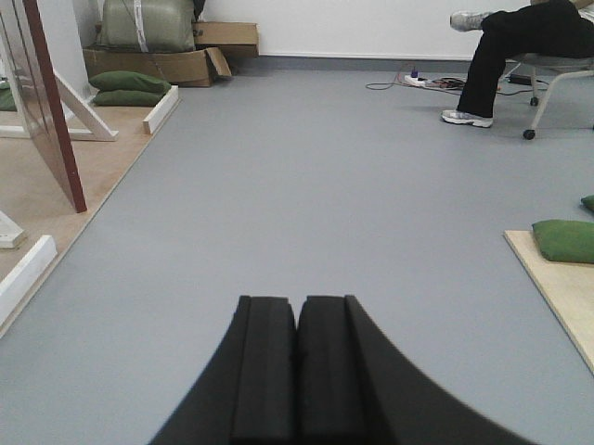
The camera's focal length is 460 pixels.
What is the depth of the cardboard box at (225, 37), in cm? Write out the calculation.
Real size: about 22.8 cm
Opposite edges: (225, 54), (226, 22)
Size in pixels = sqrt((226 - 225)^2 + (54 - 22)^2) = 32 px
Distance = focal length * real size / size in pixels = 460 * 22.8 / 32 = 327.8 cm
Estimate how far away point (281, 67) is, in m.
3.813
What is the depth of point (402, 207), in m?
1.941
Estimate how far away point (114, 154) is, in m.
2.289
